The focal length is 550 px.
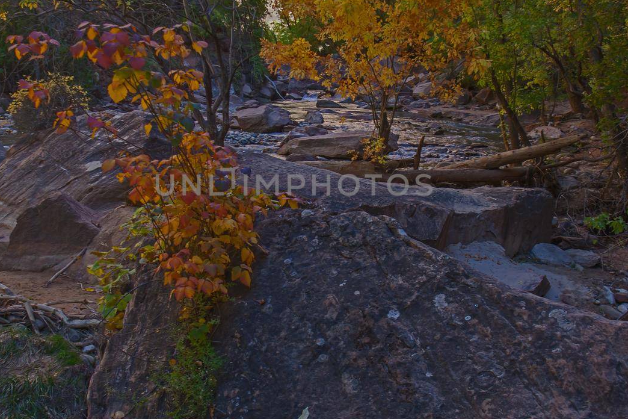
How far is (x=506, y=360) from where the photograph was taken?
97.0 inches

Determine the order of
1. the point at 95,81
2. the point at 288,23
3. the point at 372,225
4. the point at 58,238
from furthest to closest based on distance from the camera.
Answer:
the point at 95,81 → the point at 288,23 → the point at 58,238 → the point at 372,225

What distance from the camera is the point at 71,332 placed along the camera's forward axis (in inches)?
197

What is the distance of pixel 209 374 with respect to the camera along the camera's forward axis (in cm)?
267

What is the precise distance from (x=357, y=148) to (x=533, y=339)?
460 inches

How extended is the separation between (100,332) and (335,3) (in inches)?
230

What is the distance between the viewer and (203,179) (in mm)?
3014

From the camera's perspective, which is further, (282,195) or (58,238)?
(58,238)

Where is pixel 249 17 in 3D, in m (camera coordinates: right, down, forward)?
(-1.24, -3.67, 10.36)

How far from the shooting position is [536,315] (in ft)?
8.43

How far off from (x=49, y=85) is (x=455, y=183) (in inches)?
295

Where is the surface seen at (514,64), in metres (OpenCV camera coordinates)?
(3.83, -2.79, 10.64)

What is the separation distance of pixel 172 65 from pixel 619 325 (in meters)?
9.77

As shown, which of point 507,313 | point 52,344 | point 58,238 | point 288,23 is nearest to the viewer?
point 507,313

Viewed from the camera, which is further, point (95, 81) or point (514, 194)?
point (95, 81)

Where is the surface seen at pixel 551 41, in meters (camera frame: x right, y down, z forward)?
(3.95, -2.82, 9.30)

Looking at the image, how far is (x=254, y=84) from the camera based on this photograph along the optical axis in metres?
36.1

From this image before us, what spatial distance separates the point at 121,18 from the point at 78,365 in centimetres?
458

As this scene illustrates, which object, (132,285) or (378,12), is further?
(378,12)

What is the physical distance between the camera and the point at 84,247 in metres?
6.67

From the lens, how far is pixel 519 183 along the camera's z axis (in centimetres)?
1010

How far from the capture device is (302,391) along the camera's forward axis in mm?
2590

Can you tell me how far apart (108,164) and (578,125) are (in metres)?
14.3
